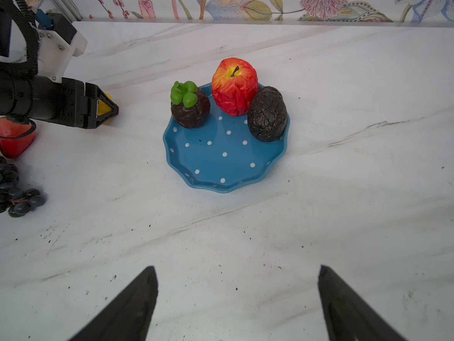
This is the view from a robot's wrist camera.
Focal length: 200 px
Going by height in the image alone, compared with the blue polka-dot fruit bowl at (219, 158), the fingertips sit lower.
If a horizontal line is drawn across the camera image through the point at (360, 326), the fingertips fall above it.
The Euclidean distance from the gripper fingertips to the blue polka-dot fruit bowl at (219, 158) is 218 millimeters.
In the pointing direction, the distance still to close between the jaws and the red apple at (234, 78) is 234 millimeters.
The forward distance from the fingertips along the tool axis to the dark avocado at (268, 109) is 199 millimeters.
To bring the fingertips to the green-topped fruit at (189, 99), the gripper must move 70 millimeters to the left, 44 millimeters up and 232 millimeters forward.
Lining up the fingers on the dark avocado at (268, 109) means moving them 38 millimeters to the right and 38 millimeters up.
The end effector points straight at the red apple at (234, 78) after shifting 5 millimeters to the left and 70 millimeters up.
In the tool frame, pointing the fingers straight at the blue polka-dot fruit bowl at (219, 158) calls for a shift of 30 millimeters to the left and 33 millimeters down.
